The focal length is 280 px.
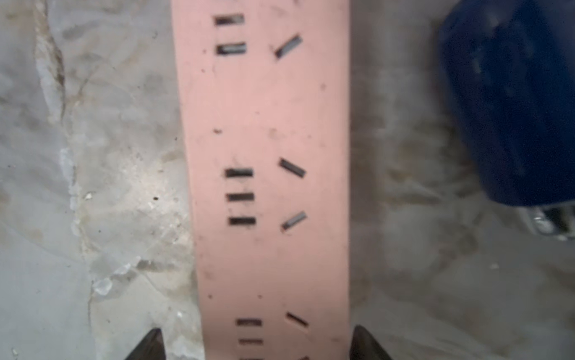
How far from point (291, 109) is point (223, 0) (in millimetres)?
29

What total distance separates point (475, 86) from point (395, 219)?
1.81 inches

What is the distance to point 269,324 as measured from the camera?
8.0cm

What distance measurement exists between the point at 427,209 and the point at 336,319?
52 millimetres

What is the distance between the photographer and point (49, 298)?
0.360ft

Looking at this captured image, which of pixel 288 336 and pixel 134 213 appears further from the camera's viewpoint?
pixel 134 213

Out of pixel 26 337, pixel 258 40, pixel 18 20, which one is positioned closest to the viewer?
pixel 258 40

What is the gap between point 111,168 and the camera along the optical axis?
10.1 cm

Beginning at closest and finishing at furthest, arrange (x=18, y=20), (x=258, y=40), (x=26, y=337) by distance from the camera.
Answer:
(x=258, y=40) < (x=18, y=20) < (x=26, y=337)

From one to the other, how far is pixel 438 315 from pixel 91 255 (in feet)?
0.45

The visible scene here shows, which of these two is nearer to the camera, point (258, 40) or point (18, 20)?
point (258, 40)

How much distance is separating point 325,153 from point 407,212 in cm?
5.1

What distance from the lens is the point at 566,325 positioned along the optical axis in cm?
11.6

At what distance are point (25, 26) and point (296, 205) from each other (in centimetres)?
11.4

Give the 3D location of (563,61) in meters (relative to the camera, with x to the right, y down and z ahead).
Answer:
(0.061, -0.025, 0.070)

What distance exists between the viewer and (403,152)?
10.3cm

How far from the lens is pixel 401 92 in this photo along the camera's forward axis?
100mm

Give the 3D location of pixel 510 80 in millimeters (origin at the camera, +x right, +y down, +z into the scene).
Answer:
(54, -23, 76)

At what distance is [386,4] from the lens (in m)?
0.10

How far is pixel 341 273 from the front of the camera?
7.8 centimetres

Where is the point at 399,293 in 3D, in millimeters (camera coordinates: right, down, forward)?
(42, 40, 112)

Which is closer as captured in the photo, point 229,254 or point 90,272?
point 229,254

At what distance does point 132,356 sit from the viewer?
0.07 metres
